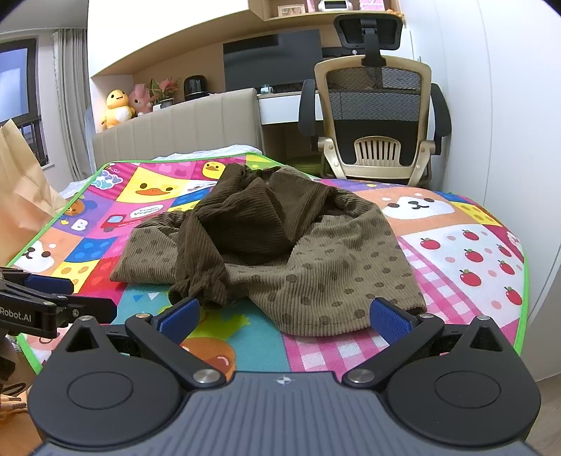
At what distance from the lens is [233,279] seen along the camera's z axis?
8.78 inches

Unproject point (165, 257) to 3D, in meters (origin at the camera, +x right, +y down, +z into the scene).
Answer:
(-0.143, 0.022, 0.291)

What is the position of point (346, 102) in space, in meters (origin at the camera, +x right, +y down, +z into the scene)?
(0.244, -0.538, 0.918)

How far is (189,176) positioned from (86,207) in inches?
14.68

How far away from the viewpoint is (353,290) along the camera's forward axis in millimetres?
238

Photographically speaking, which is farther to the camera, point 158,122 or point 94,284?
point 158,122

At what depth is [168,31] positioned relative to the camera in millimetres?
1200

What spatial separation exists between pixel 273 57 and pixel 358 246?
1.739 m

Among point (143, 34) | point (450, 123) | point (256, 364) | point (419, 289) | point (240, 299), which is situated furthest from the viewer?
point (143, 34)

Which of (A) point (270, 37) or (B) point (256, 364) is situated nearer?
(B) point (256, 364)

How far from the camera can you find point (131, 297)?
26.9 cm

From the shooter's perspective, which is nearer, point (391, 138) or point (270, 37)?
point (391, 138)

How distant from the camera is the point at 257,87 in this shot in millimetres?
1561

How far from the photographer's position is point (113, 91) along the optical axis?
1.619m

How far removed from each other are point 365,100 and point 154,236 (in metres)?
0.923

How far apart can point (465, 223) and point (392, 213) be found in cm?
13.3

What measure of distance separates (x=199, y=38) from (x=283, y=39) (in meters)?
0.618

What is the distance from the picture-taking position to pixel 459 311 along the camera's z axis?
20.1 cm

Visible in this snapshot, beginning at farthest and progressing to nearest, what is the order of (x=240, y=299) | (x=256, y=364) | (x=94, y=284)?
1. (x=94, y=284)
2. (x=240, y=299)
3. (x=256, y=364)

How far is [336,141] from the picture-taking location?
101.7 centimetres

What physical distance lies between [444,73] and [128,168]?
4.018ft

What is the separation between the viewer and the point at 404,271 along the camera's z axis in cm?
24.7

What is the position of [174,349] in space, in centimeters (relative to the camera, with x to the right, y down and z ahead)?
(-3.2, 3.2, 6.7)
